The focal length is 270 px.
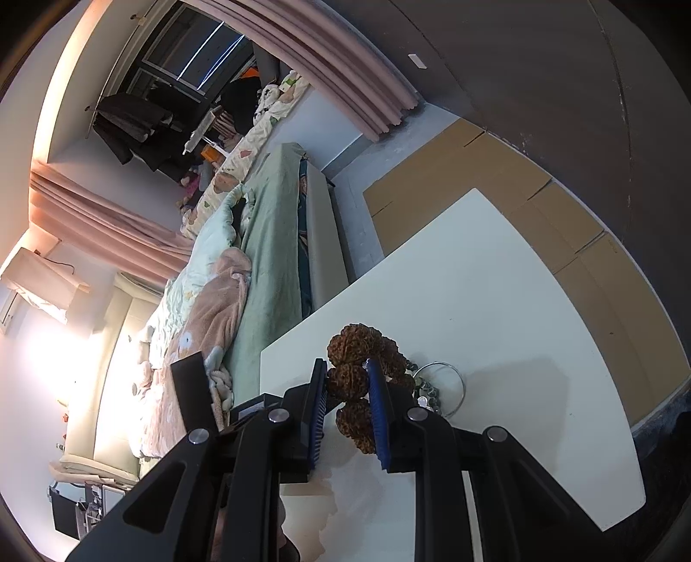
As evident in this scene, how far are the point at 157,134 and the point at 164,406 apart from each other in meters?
2.198

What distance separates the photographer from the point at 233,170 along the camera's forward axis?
1.559m

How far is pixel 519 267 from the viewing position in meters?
0.203

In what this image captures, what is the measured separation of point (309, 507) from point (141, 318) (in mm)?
2608

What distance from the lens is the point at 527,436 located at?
14.4 cm

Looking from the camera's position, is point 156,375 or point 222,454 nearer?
point 222,454

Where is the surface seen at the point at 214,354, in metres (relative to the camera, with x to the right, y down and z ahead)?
(-0.300, 0.133, 0.544)

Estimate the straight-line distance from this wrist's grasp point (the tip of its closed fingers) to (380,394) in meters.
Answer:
0.041

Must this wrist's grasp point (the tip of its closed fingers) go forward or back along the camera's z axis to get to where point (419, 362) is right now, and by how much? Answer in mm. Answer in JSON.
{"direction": "forward", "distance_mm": 118}

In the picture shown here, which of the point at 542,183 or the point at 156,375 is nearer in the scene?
the point at 542,183

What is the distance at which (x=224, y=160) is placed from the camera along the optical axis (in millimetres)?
1596

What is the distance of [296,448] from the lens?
68 millimetres

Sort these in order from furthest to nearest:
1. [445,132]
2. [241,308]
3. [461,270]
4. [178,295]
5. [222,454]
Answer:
[178,295] > [445,132] > [241,308] > [461,270] > [222,454]

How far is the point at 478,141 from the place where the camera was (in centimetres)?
89.6

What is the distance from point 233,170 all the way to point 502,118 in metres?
1.624

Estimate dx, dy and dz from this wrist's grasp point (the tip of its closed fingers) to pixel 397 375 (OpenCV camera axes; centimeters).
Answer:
(3.1, 1.3, 2.9)

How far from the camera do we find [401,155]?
1.264m

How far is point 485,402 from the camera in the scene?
0.600 ft

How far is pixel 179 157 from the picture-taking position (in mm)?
1712

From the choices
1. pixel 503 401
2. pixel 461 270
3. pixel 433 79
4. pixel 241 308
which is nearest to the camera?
pixel 503 401

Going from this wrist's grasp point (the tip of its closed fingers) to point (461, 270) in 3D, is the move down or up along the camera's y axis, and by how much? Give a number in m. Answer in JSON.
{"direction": "up", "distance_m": 0.063}

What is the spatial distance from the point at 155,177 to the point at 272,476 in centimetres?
300.9

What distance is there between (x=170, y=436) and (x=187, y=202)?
2.235m

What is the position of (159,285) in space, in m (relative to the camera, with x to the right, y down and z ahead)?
(-1.824, -0.106, 2.128)

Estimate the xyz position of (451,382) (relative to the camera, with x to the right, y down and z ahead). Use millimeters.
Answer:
(94, 77, 214)

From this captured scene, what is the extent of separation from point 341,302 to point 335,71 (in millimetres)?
1414

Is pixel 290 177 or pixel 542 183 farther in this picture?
pixel 290 177
